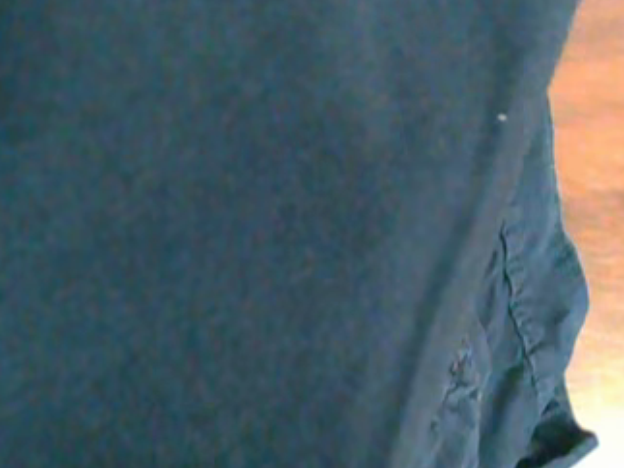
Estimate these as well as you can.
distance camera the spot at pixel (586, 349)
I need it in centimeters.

27.8

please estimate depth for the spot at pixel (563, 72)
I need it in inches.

11.6

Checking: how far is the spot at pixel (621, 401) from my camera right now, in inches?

11.0

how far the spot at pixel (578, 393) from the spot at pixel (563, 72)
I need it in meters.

0.144

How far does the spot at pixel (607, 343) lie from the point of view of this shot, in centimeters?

28.1

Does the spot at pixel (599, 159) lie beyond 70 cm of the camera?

nope

